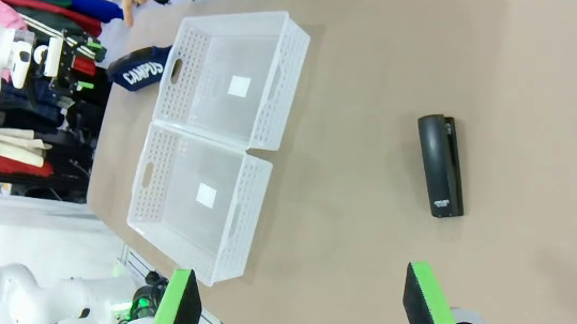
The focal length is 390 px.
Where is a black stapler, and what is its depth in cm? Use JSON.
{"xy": [437, 127], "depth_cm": 40.7}
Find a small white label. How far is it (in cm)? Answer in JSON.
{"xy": [239, 85], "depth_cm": 69.0}
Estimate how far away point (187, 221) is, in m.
0.724
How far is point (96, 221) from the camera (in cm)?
218.0
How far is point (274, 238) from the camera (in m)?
0.591
